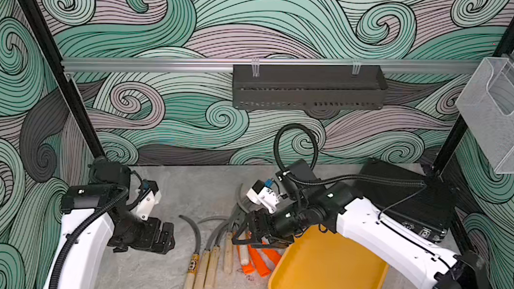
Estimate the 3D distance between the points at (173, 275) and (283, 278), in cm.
30.6
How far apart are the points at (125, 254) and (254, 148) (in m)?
0.540
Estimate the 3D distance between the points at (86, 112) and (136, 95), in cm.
17.7
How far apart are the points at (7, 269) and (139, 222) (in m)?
0.375
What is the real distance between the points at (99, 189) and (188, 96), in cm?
60.1
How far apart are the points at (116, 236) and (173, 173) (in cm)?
59.6
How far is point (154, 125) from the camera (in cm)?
115.2
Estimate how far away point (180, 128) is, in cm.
116.3
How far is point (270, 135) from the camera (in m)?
1.191
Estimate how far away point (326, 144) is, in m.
1.221
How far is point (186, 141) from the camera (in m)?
1.209
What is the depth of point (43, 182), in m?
0.935
